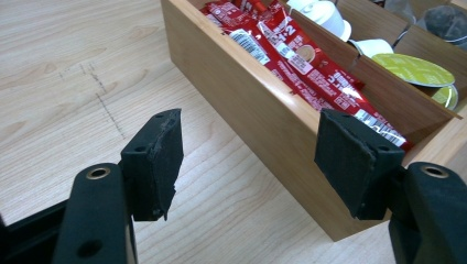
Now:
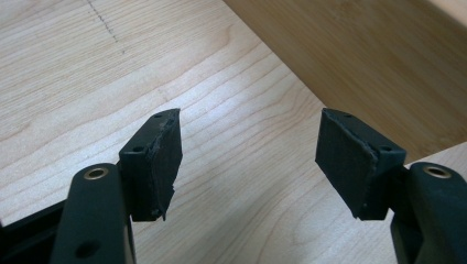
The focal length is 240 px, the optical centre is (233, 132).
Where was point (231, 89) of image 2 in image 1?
[212, 177]
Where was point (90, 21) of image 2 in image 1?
[104, 122]
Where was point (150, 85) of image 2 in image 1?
hidden
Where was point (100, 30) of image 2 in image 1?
[112, 129]
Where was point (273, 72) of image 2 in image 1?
[245, 160]
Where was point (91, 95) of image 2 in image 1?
hidden
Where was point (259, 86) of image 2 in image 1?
[234, 173]
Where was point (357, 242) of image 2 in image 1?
out of view
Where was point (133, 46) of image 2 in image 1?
hidden
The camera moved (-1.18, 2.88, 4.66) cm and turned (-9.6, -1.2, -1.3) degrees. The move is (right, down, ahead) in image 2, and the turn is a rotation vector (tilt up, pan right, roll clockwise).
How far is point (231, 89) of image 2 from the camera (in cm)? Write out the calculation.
Match in image 1: (212, 177)
Lens distortion: small
Without the rotation = (212, 177) rotated by (9.6, 1.2, 1.3) degrees = (217, 136)
Parallax in y = 136 − 89 = 47 px
Pixels from centre = 136 − 132 = 4 px
Depth = (focal length × move down − pixels from centre × move ahead) / parallax = (240 × 2.88 − 4 × 4.66) / 47 = (691.2 − 18.64) / 47 = 672.56 / 47 = 14.3 cm
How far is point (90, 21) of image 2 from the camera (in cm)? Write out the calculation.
Match in image 1: (104, 122)
Lens distortion: small
Without the rotation = (104, 122) rotated by (9.6, 1.2, 1.3) degrees = (108, 78)
Parallax in y = 78 − 21 = 57 px
Pixels from centre = 78 − 132 = -54 px
Depth = (focal length × move down − pixels from centre × move ahead) / parallax = (240 × 2.88 − (-54) × 4.66) / 57 = (691.2 − (-251.64)) / 57 = 942.84 / 57 = 16.5 cm
